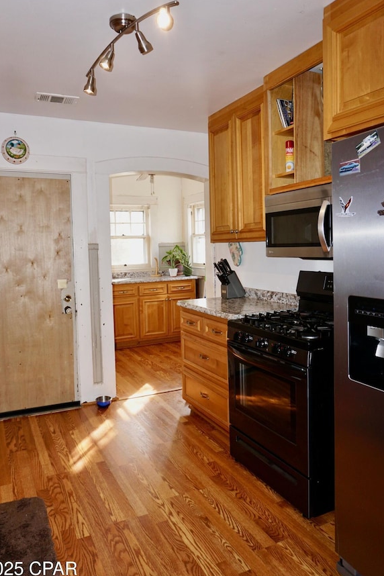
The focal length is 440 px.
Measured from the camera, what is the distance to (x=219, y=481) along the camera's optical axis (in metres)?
2.69

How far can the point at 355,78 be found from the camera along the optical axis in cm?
190

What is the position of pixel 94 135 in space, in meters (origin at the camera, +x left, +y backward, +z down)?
(0.89, -3.90, -1.38)

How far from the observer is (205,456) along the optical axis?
2.99 m

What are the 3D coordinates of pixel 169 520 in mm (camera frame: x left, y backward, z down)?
(119, -2314, 1217)

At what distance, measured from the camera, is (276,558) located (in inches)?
80.0

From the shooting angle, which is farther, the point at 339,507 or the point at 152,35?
the point at 152,35

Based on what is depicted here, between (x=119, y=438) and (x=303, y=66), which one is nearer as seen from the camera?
(x=303, y=66)

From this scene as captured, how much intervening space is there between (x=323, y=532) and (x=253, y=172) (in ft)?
7.56

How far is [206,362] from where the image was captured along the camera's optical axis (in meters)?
3.32

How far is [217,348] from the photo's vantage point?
123 inches

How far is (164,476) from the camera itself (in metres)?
2.74

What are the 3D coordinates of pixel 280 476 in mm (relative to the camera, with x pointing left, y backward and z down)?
(-490, -2443, 1037)

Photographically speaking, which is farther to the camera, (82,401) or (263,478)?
(82,401)

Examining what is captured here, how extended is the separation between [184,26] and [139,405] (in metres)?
3.01

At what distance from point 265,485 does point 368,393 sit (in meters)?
1.22

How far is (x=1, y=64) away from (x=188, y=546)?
286cm

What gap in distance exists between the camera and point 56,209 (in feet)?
12.5

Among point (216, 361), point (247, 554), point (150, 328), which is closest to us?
point (247, 554)

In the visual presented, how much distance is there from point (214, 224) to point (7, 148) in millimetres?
1844

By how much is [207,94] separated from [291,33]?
0.98 meters

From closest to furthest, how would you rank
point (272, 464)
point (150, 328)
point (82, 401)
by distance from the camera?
point (272, 464)
point (82, 401)
point (150, 328)

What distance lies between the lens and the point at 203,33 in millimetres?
2264
